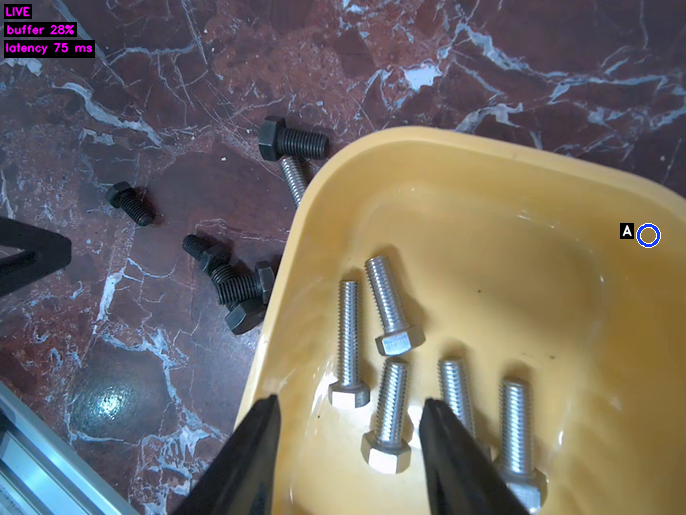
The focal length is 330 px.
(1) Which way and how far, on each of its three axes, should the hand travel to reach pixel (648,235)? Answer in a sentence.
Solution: Getting the fingertips onto pixel (648,235) requires moving 11.6 centimeters right, 2.9 centimeters up and 4.9 centimeters forward.
